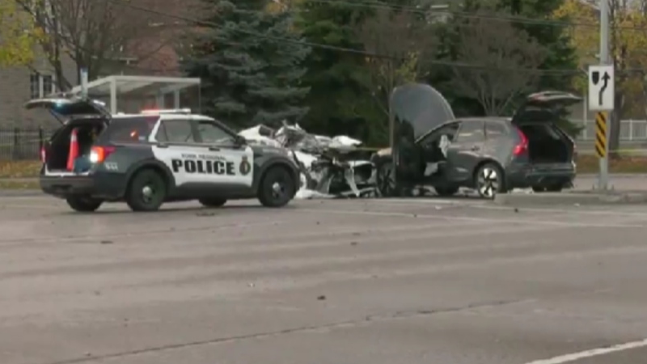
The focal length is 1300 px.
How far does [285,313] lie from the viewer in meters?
10.6

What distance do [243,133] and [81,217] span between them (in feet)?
36.1

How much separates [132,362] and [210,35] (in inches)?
1376

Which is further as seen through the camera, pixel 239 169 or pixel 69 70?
pixel 69 70

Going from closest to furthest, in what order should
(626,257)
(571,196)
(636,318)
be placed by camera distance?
1. (636,318)
2. (626,257)
3. (571,196)

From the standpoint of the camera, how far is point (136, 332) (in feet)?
31.4

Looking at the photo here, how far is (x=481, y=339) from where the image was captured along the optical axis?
30.5 ft

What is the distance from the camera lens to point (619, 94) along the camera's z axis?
53027 millimetres

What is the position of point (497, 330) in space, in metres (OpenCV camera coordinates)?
(1.30, 1.10, 9.71)

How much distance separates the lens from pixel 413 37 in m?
45.8

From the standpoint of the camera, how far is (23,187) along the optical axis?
30990 millimetres

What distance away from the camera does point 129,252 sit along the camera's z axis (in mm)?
15117

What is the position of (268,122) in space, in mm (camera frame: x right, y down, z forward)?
(-1789, -1920, 42079)

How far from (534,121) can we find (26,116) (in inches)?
1293

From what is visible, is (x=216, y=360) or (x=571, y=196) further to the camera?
(x=571, y=196)

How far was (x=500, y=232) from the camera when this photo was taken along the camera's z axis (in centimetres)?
1794

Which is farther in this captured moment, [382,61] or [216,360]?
[382,61]

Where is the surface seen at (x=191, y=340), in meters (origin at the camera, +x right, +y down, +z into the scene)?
(-0.94, 1.12, 9.26)

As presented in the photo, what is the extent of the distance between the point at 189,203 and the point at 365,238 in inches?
303

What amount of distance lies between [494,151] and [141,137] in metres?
7.36

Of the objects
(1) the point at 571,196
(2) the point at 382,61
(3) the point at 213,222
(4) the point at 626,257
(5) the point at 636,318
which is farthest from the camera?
(2) the point at 382,61

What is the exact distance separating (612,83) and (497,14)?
2439 cm

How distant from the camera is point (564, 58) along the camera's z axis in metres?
51.8
